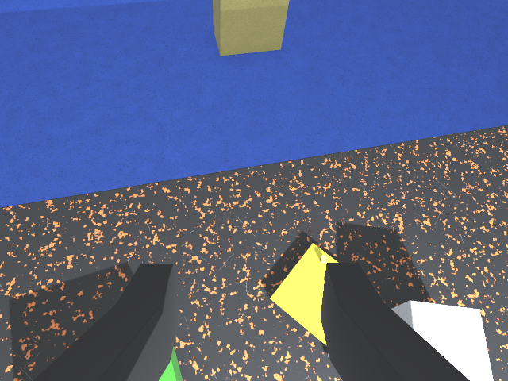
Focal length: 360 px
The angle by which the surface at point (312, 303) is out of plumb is 90 degrees.
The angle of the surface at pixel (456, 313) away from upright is 90 degrees.
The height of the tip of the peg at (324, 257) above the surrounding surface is 0.007 metres.
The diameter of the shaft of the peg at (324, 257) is 0.006 metres.
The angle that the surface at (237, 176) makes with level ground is 0 degrees.
